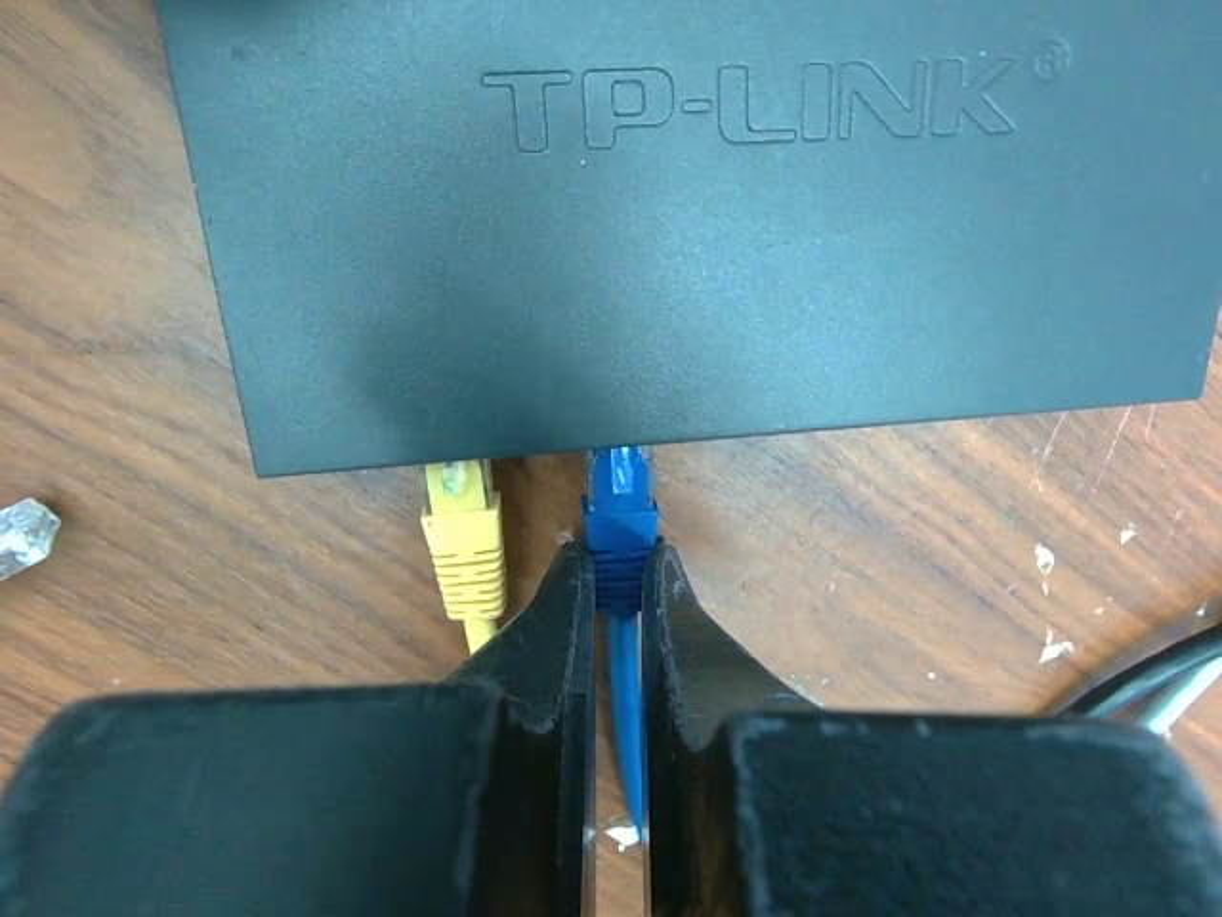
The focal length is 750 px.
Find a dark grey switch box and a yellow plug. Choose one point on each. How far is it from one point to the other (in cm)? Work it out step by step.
Dark grey switch box: pixel (510, 228), depth ≈ 10.5 cm
Yellow plug: pixel (461, 520), depth ≈ 13.0 cm
Difference in the image plane ≈ 4.4 cm
Depth difference = 13.0 − 10.5 = 2.5 cm
Straight-line distance = √(difference in the image plane² + depth difference²) = √(4.4² + 2.5²) = 5.1 cm
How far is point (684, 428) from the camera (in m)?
0.118
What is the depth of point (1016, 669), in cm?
17.4
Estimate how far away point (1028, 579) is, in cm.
16.6
